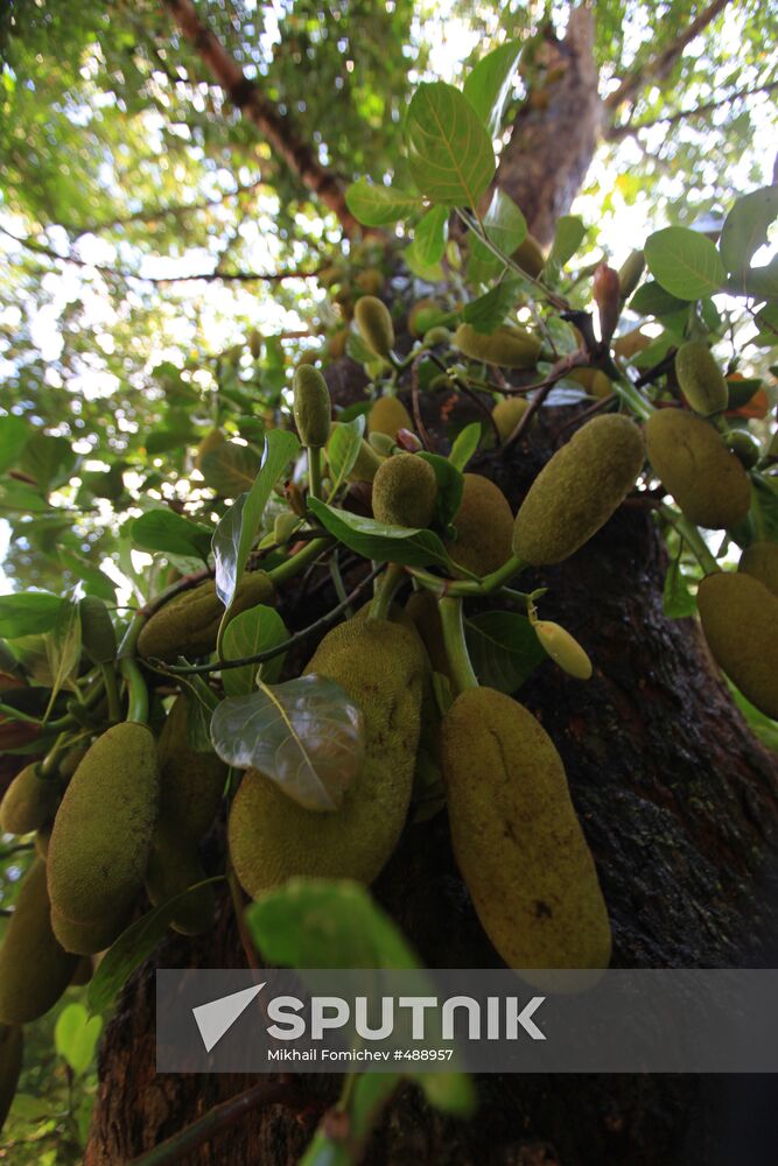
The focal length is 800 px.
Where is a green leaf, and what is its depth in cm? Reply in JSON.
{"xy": [249, 515], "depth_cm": 65.5}
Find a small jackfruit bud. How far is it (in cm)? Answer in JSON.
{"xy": [312, 406], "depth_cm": 72.1}
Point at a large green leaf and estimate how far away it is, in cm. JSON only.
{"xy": [448, 146], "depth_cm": 85.6}
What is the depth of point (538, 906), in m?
0.497
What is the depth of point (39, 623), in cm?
78.4
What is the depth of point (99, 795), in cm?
59.2
